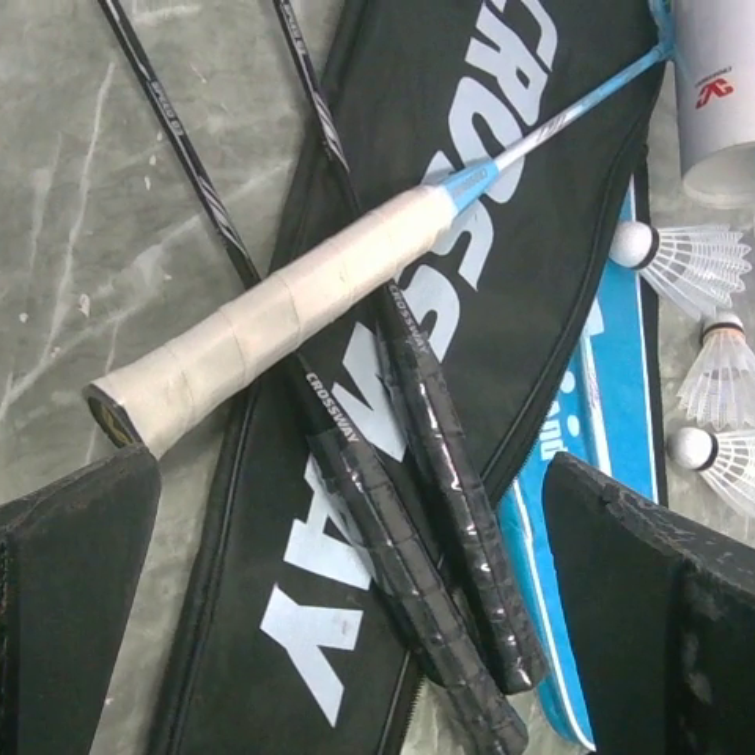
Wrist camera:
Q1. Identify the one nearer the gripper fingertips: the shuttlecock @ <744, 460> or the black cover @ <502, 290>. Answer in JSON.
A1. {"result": "black cover"}

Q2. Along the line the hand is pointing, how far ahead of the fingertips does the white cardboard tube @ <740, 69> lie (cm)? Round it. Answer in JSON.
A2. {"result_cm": 27}

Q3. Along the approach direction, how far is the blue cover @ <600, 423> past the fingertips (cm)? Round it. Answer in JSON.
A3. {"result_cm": 14}

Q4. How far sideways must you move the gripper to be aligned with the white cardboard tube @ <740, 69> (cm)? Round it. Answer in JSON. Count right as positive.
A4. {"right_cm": 19}

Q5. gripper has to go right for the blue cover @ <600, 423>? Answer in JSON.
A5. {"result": true}

